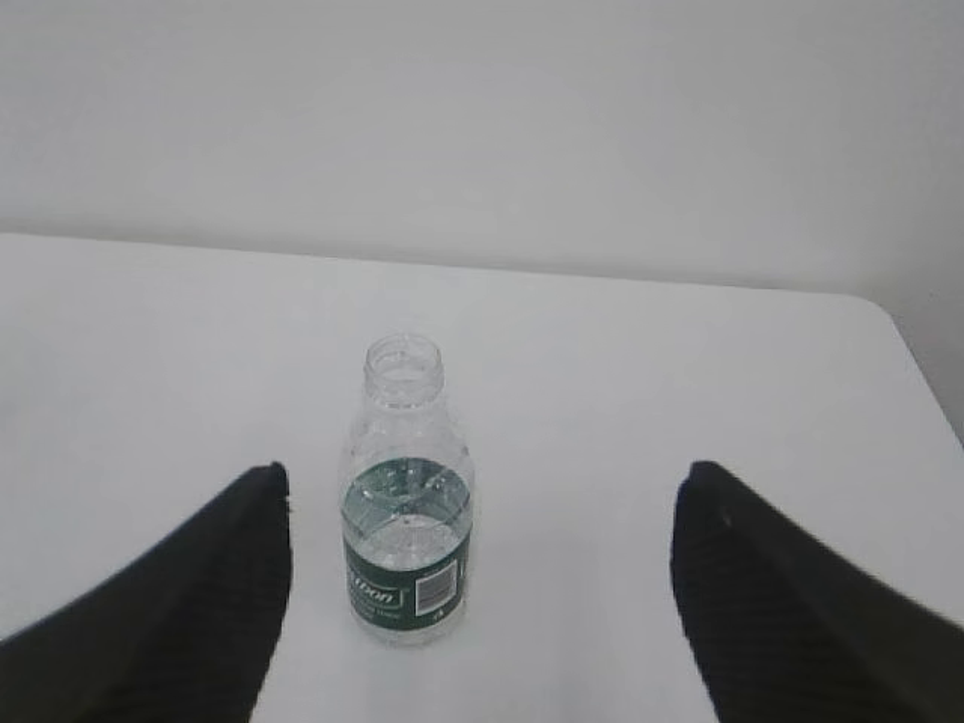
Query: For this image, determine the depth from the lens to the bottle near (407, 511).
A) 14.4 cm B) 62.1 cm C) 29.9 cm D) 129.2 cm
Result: C) 29.9 cm
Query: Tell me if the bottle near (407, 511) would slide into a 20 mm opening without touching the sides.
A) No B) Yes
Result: A) No
